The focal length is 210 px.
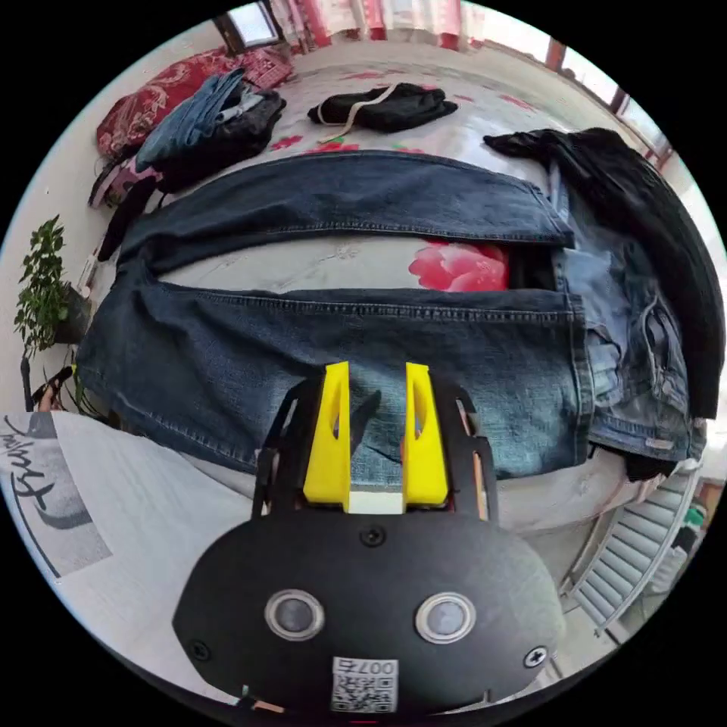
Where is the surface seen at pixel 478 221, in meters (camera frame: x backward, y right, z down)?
(-0.264, 0.184, -0.241)

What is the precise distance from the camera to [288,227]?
0.284 meters

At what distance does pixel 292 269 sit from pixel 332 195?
0.145 m

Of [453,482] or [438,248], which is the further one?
[438,248]

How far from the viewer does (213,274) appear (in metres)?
0.309

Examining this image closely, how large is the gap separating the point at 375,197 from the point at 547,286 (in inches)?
11.47

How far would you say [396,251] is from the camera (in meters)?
0.277

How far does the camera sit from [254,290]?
276 mm

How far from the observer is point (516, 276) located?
0.241 m

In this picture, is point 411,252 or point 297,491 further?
point 411,252

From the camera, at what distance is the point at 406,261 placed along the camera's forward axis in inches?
10.77

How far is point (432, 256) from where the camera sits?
0.888ft

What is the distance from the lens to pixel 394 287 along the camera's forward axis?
0.889ft

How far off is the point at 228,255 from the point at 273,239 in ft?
0.335

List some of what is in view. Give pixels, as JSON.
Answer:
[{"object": "jeans", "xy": [341, 333]}]

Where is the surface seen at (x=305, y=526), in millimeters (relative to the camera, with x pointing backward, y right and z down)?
(-46, -16, 41)

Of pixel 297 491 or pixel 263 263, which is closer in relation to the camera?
pixel 297 491

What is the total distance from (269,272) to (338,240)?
119mm
